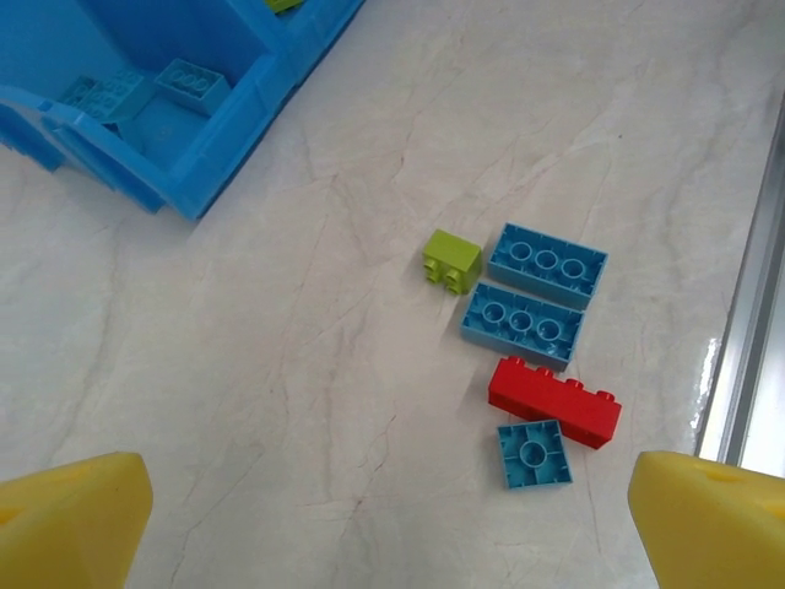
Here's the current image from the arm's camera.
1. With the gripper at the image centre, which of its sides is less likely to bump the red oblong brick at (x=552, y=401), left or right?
left
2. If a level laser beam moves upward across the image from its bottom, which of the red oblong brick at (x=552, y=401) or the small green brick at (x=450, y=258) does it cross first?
the red oblong brick
